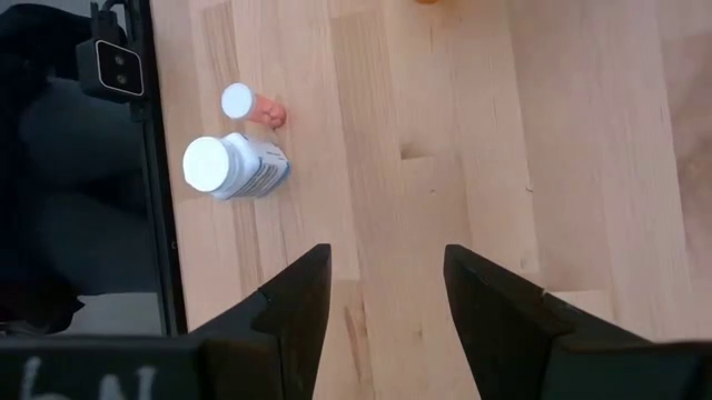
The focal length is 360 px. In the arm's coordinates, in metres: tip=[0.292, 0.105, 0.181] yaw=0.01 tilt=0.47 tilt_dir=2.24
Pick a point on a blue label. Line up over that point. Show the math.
Blue label: at (265, 173)
Where the gripper would land: (438, 224)
Gap right in the image ≈ -0.132 m
Gap up in the image ≈ 0.039 m
Image right, in the arm's axes = (cos(yaw), sin(yaw)) = (cos(0.01), sin(0.01)) = (1.000, 0.010)
Image up, in the arm's axes = (-sin(yaw), cos(yaw)) = (-0.010, 1.000)
Move = gap right · image right + gap up · image up = -0.132 · (1.000, 0.010) + 0.039 · (-0.010, 1.000) = (-0.132, 0.038) m
Goal = tip + move = (0.292, 0.105) + (-0.132, 0.038) = (0.160, 0.143) m
Distance to move = √((-0.132)² + 0.038²) = 0.137 m
Lined up to begin with (within 0.02 m)? 0.137 ≥ 0.02, so no
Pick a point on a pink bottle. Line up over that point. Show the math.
Pink bottle: at (250, 106)
Where the gripper would land: (438, 224)
Gap right in the image ≈ -0.131 m
Gap up in the image ≈ 0.088 m
Image right, in the arm's axes = (cos(yaw), sin(yaw)) = (cos(0.01), sin(0.01)) = (1.000, 0.010)
Image up, in the arm's axes = (-sin(yaw), cos(yaw)) = (-0.010, 1.000)
Move = gap right · image right + gap up · image up = -0.131 · (1.000, 0.010) + 0.088 · (-0.010, 1.000) = (-0.132, 0.087) m
Goal = tip + move = (0.292, 0.105) + (-0.132, 0.087) = (0.160, 0.192) m
Distance to move = √((-0.132)² + 0.087²) = 0.158 m
Lined up to begin with (within 0.02 m)? 0.158 ≥ 0.02, so no
